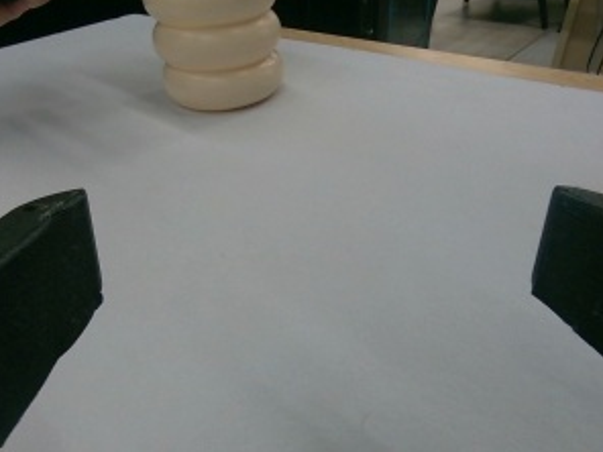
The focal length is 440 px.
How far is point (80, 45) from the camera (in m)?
0.557
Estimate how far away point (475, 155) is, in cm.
27.6
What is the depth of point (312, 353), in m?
0.167
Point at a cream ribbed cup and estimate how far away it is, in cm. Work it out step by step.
Position in the image: (212, 37)
Edges: (153, 41), (280, 35)
Size in pixels = √((280 - 153)² + (41 - 35)²) = 127 px
Real size ≈ 9.6 cm
Distance = focal length · real size / size in pixels = 440 · 9.6 / 127 = 33.3 cm
